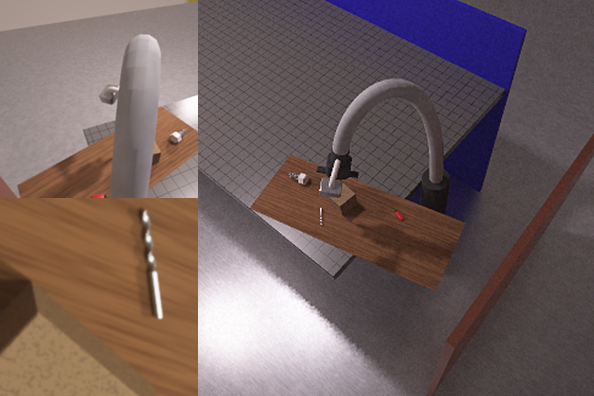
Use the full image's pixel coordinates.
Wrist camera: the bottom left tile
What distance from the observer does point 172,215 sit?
233 millimetres

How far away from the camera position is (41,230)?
0.222m

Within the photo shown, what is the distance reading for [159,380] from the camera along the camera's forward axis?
25.6cm

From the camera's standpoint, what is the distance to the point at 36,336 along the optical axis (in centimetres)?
17.7

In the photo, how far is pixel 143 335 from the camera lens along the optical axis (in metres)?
0.248

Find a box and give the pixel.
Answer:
(37, 369)
